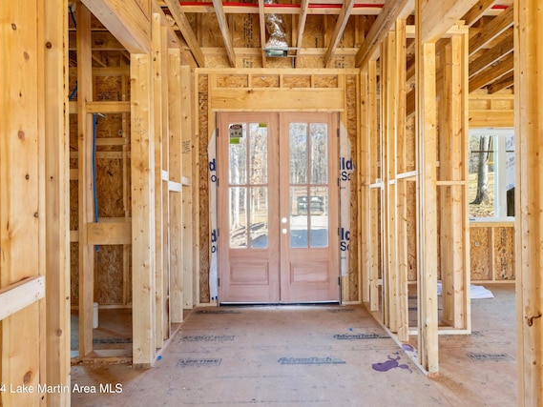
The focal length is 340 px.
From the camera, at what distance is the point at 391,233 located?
329 cm

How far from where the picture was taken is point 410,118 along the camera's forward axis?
5335mm

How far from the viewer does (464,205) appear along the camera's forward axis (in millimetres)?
3365

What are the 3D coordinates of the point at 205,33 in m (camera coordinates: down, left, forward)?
(-2.21, 0.86, 4.39)

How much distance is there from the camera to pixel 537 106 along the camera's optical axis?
1.52 meters

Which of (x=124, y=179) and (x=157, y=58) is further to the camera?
(x=124, y=179)

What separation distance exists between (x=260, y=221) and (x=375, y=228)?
57.0 inches

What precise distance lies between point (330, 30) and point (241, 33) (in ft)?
3.83

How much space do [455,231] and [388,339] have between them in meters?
1.28

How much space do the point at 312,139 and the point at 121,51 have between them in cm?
272

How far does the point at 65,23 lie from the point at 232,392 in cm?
244

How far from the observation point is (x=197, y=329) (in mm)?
3588

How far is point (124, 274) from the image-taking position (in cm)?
436

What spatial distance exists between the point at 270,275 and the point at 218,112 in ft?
7.34

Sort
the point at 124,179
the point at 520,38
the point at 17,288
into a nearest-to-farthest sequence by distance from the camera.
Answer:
the point at 17,288, the point at 520,38, the point at 124,179

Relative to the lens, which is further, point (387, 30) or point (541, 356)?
point (387, 30)

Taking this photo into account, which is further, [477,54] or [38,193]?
[477,54]

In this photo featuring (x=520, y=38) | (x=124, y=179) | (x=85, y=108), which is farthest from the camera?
(x=124, y=179)

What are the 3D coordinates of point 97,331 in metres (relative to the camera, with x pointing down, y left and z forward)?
(1.36, 1.84, 3.60)

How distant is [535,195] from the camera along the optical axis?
60.3 inches

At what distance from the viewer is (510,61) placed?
4.09 meters

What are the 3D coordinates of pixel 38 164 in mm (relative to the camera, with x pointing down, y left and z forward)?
(-169, 1001, 1462)

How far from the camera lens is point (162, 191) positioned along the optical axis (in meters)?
3.08
